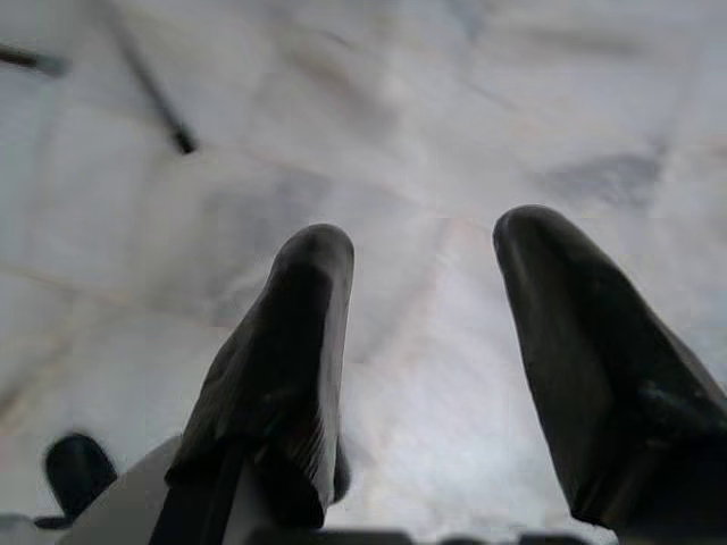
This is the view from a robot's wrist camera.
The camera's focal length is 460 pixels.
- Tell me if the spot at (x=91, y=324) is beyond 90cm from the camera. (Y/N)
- N
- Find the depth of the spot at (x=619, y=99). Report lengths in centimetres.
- 75.8cm
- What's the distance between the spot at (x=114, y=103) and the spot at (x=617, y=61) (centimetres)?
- 84.7cm
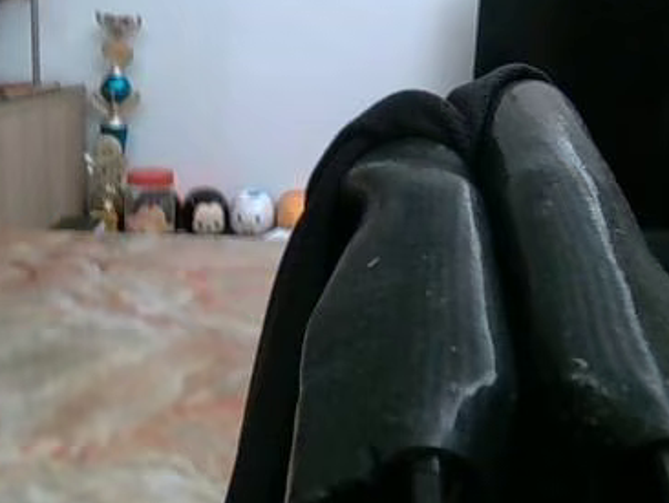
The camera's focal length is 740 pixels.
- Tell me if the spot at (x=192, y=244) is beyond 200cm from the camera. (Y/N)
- N
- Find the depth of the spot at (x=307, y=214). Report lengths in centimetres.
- 8.7cm
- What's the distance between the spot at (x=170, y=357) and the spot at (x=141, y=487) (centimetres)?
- 18.9cm
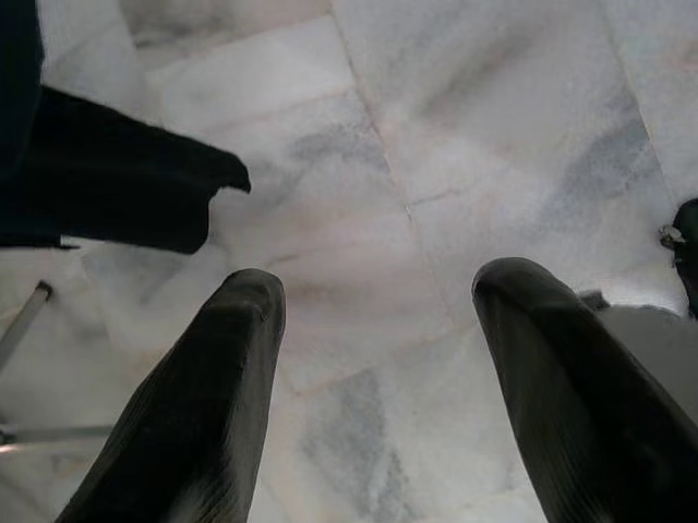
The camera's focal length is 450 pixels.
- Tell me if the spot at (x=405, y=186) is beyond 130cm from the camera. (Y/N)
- N
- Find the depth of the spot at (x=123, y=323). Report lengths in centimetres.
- 75.3cm
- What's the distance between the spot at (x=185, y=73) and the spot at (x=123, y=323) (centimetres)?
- 42.3cm
